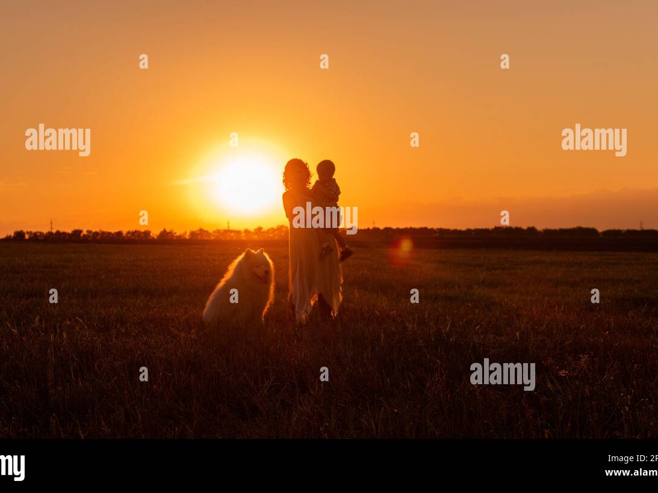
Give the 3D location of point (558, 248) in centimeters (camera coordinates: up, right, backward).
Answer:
(-23, 2421, -4892)

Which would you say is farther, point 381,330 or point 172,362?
point 381,330

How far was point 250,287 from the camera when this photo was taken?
757 centimetres

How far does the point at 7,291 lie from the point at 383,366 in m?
11.3

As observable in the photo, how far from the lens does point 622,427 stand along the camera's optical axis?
380 centimetres

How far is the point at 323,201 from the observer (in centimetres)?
757

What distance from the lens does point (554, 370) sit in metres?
5.21

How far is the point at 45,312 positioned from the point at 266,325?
465cm

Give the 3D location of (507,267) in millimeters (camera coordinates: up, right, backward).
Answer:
(-1063, 9104, -23718)

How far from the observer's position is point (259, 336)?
6.39 metres

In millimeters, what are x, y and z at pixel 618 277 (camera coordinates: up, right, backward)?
(-1232, 11499, -18472)

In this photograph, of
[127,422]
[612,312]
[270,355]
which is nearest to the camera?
[127,422]

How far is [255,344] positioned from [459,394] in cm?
259

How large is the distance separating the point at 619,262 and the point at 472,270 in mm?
14126

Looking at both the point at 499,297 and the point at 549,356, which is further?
the point at 499,297

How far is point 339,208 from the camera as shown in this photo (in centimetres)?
770

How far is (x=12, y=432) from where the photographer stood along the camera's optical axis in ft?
11.6

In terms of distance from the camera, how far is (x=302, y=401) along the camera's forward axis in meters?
4.22

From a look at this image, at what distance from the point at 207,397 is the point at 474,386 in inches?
100

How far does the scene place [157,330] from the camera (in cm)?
692

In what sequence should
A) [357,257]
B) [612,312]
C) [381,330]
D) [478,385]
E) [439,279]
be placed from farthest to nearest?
[357,257], [439,279], [612,312], [381,330], [478,385]

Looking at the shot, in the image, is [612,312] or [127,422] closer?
[127,422]

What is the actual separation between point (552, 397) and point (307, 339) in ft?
10.1
